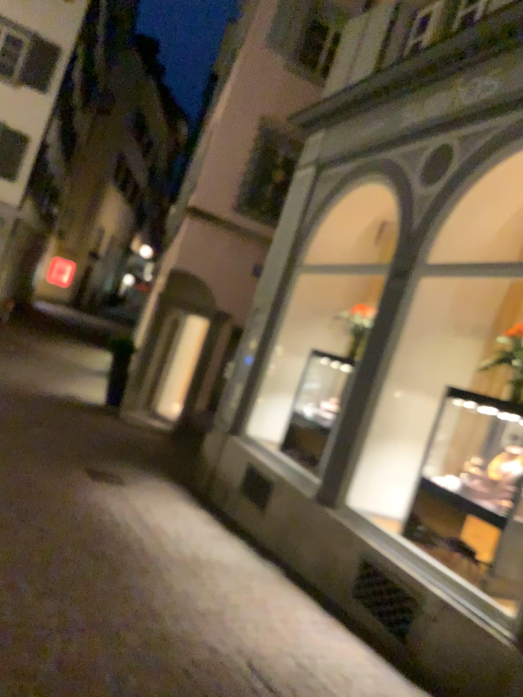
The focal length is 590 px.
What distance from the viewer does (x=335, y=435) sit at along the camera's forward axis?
497cm

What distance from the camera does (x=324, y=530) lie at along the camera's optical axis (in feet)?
15.3

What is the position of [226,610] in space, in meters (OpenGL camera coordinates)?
(-0.21, -1.63, -3.59)

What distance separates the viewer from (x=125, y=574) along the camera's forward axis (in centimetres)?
368

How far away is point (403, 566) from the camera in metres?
3.82

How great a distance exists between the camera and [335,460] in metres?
4.82

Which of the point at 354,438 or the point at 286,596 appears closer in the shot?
the point at 286,596

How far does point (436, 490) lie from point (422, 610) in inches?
35.6

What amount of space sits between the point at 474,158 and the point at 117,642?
13.1ft

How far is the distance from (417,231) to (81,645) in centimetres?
375

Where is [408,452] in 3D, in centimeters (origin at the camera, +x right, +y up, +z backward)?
(122, -92, -488)

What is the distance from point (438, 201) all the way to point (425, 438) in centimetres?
193

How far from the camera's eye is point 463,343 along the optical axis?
4832 millimetres

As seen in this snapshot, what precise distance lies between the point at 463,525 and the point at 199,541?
6.85 ft

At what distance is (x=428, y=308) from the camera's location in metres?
4.84

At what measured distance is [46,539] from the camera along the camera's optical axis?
386 cm

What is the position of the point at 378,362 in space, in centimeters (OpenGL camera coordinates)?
(96, -17, -483)

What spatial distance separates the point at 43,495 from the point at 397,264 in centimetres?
342

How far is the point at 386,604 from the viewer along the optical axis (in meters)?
3.79
